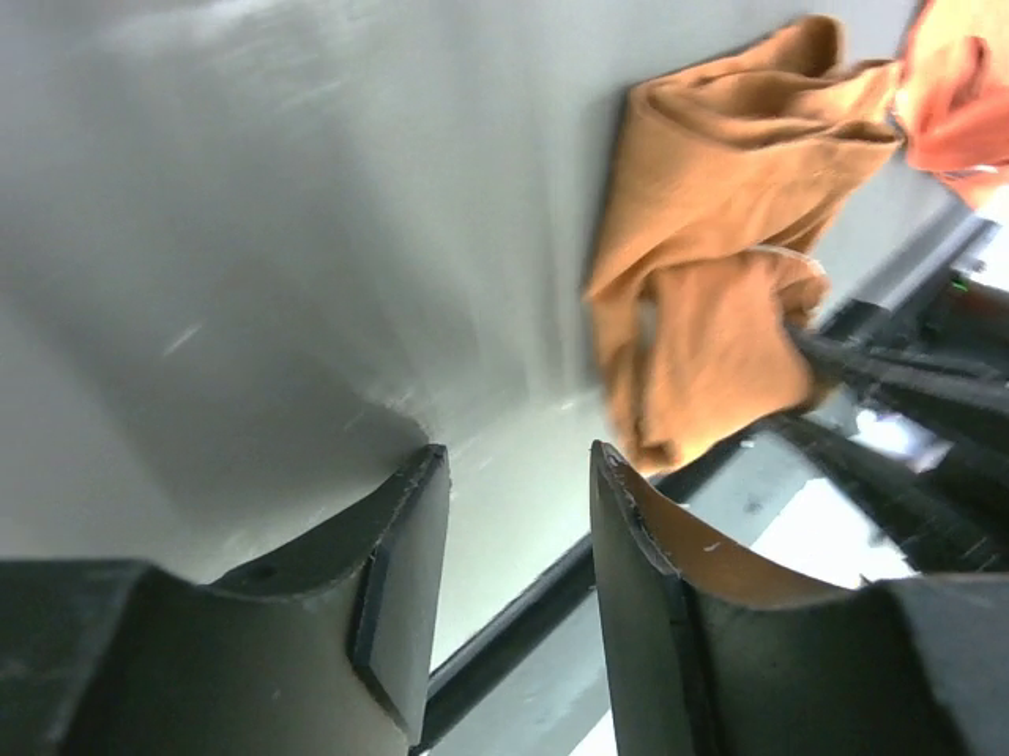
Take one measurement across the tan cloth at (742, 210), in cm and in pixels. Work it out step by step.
Real span ≈ 12.4 cm
Edges: (687, 462), (783, 30)
Span in the image = √((783 - 687)² + (462 - 30)²) = 443 px
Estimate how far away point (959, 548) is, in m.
0.139
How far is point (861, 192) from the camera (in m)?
0.271
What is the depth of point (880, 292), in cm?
35.9
